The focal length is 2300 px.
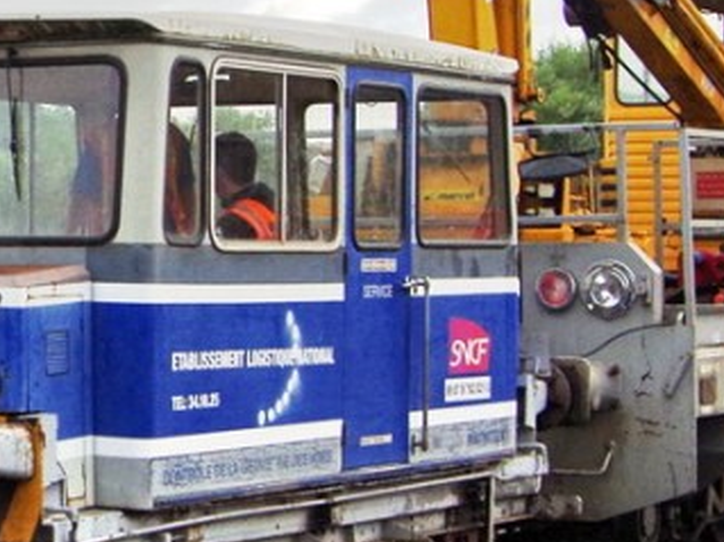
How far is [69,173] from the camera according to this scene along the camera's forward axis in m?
8.61

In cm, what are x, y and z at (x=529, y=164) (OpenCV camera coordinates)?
(89, -57, 1225)

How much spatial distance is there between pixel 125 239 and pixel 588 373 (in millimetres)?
4092

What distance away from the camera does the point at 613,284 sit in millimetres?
11985

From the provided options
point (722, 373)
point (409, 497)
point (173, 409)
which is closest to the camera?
point (173, 409)

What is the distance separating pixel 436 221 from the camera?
402 inches

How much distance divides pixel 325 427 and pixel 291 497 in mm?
323

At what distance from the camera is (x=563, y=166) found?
39.7 ft

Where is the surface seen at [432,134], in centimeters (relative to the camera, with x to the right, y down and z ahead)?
(31, -60, 1015)

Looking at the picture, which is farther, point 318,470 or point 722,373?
point 722,373

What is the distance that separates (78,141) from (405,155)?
1.85 m

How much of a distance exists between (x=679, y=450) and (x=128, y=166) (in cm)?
448

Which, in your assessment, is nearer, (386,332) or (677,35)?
(386,332)

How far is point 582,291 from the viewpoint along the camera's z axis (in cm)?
1213

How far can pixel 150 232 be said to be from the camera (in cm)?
844

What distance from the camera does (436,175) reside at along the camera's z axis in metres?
10.2

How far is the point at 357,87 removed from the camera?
31.6ft

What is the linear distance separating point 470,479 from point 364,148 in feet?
5.84

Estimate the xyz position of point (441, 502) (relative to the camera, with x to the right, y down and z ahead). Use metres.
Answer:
(0.36, 1.04, 10.37)

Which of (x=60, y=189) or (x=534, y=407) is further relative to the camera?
(x=534, y=407)

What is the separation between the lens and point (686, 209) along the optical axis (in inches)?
470

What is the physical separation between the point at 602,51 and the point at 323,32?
523cm

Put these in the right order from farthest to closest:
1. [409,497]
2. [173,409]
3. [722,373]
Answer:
1. [722,373]
2. [409,497]
3. [173,409]
